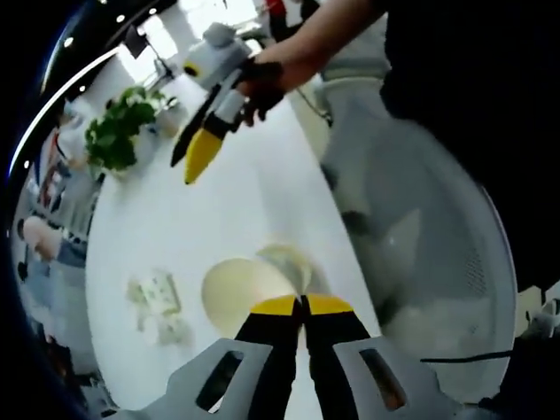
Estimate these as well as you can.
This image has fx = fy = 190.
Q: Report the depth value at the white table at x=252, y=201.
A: The camera is 356 mm from the white table at x=252, y=201.
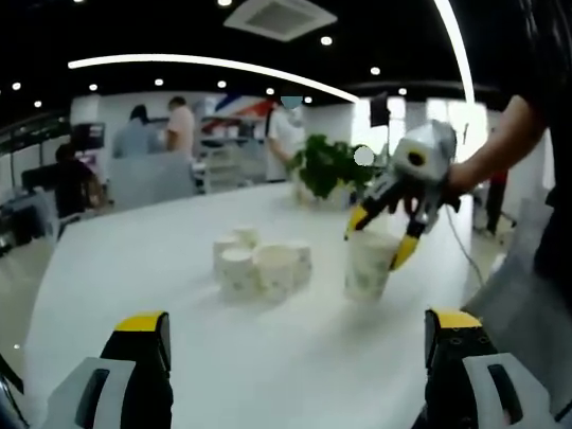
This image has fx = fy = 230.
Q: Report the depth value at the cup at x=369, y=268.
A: The camera is 245 mm from the cup at x=369, y=268.
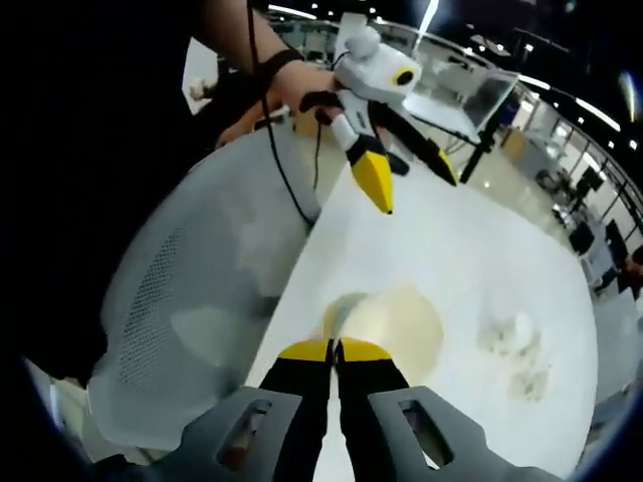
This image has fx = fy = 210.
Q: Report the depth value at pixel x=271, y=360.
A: The camera is 222 mm from pixel x=271, y=360.
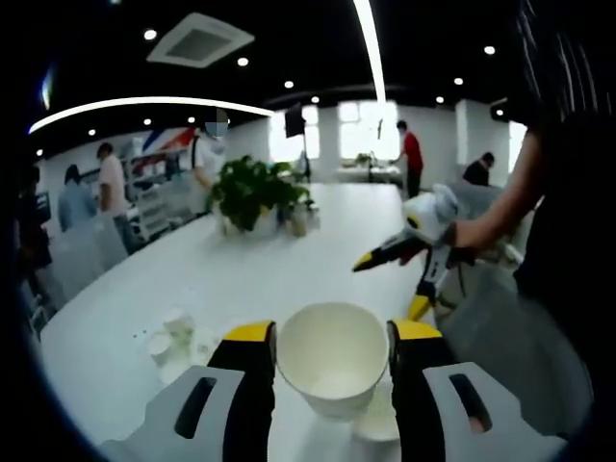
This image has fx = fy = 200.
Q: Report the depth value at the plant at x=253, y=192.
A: The camera is 645 mm from the plant at x=253, y=192.
